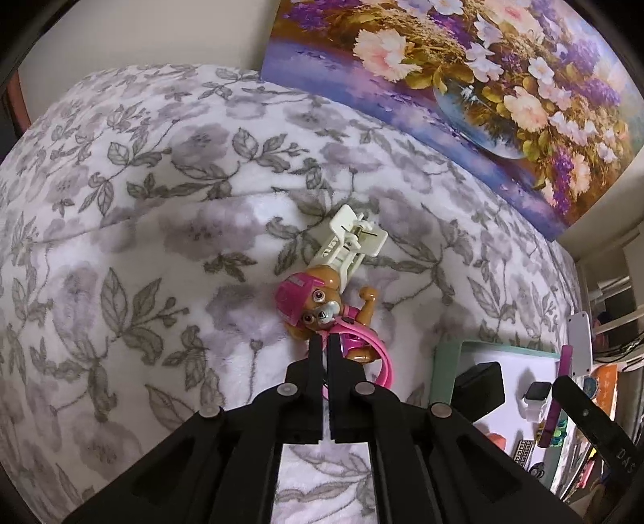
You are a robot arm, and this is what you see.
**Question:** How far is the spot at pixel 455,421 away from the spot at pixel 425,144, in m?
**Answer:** 0.351 m.

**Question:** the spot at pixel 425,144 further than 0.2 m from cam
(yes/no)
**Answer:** Yes.

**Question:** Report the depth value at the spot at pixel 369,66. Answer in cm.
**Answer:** 22.5 cm.

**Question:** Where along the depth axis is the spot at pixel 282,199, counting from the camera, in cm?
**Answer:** 18.6 cm.

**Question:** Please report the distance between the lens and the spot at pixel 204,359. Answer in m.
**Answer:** 0.144 m.

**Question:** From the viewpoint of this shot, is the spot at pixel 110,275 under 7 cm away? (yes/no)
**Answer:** No.

